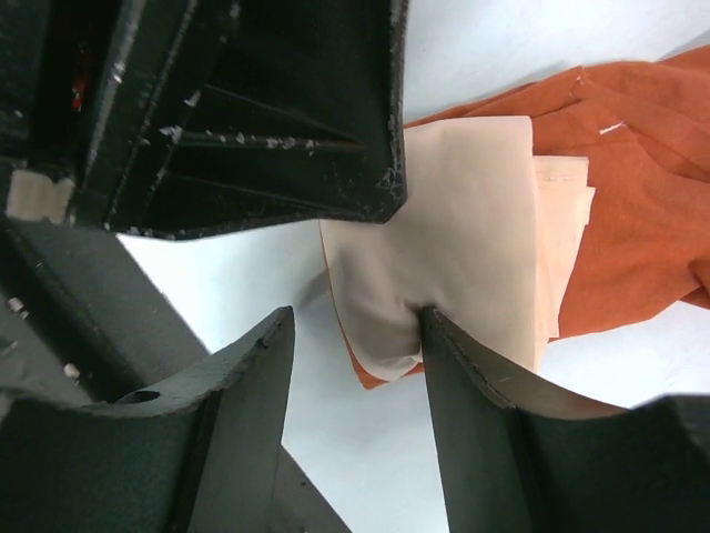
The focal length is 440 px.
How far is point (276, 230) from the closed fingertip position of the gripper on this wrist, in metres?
0.043

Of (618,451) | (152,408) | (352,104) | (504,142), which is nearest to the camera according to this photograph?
(618,451)

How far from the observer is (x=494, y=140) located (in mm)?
136

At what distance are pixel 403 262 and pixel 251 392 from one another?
0.070 metres

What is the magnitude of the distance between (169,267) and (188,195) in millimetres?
88

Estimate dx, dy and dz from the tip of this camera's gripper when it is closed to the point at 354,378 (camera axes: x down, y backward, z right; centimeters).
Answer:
(2.6, -1.7, -0.1)

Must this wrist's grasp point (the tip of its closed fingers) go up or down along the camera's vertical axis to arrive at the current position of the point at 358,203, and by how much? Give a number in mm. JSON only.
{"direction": "up", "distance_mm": 32}

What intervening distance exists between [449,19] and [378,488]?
0.177m

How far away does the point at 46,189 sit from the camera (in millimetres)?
63

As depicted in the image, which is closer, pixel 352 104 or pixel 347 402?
pixel 352 104

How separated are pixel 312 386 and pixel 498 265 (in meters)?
0.081

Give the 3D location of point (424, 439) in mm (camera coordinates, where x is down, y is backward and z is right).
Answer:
(67, -169, 25)

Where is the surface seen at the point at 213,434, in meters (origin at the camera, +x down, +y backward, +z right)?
(0.027, -0.071, -0.023)

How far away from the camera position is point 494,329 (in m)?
0.145

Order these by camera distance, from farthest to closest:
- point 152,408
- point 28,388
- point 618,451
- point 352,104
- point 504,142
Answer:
point 28,388, point 504,142, point 352,104, point 152,408, point 618,451

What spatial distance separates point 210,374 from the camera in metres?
0.092

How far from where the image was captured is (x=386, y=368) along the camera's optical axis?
0.149m

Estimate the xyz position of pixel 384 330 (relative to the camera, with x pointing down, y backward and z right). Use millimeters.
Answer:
(22, -147, 8)

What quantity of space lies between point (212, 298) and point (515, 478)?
0.414 ft

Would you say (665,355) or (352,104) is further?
(665,355)

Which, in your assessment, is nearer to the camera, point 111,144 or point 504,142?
point 111,144

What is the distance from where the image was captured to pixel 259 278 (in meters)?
0.162

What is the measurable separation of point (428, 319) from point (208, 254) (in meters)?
0.082

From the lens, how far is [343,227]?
147 millimetres

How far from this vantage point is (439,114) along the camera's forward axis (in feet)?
0.519

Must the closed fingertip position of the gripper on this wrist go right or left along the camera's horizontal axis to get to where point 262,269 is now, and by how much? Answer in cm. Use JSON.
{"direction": "left", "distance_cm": 3.4}

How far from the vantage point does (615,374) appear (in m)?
0.172
